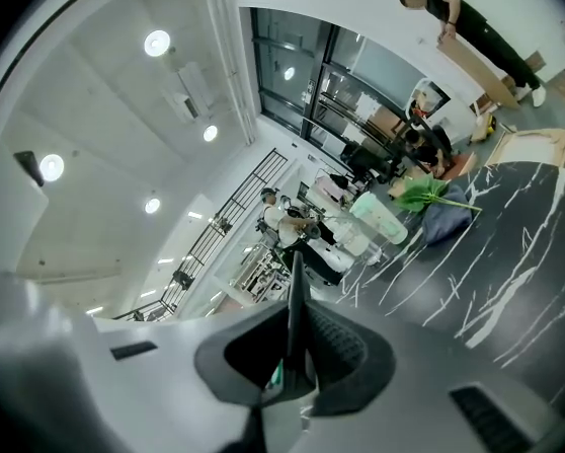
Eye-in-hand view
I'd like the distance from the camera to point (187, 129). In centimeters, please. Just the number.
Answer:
408.4
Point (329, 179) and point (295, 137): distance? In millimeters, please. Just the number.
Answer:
1986
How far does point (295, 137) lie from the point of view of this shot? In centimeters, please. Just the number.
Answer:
499.6
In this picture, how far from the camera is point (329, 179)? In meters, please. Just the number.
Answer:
4.872
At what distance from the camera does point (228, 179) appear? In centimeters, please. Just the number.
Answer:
596.1
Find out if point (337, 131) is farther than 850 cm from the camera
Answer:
no
